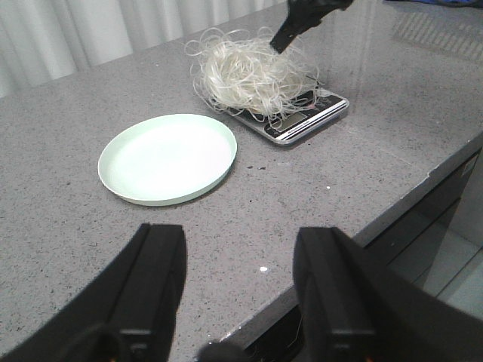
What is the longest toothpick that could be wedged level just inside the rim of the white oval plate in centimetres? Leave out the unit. 17.5
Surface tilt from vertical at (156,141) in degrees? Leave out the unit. 88
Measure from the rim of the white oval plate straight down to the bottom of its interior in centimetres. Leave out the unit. 1.5
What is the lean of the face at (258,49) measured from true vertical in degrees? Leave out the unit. 76
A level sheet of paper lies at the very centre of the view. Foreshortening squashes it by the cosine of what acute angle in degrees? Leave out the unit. 48
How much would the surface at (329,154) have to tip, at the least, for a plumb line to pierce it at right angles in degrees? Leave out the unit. 0
